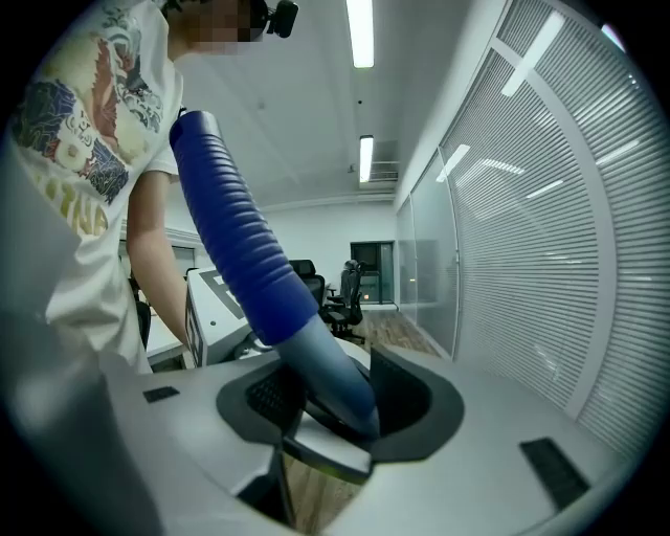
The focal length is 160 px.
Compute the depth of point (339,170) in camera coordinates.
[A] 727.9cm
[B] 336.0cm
B
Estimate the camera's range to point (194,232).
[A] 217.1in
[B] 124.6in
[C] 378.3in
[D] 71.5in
B
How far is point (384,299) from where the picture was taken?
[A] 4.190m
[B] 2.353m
A
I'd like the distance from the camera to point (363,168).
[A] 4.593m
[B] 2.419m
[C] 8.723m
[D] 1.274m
B
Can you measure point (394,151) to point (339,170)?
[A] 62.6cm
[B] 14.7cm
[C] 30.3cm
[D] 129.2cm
D
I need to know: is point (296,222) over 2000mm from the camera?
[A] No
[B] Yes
B
